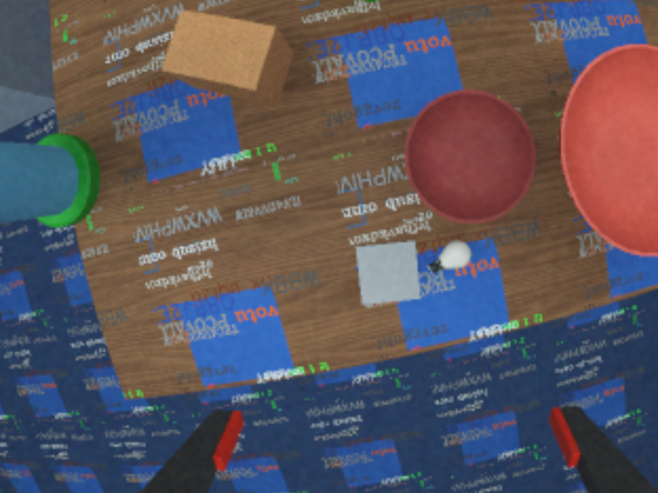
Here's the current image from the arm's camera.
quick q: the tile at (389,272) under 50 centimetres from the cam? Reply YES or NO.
YES
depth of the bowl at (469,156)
Roughly 36.5 centimetres from the viewpoint.
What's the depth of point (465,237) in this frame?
Looks like 37.8 centimetres.
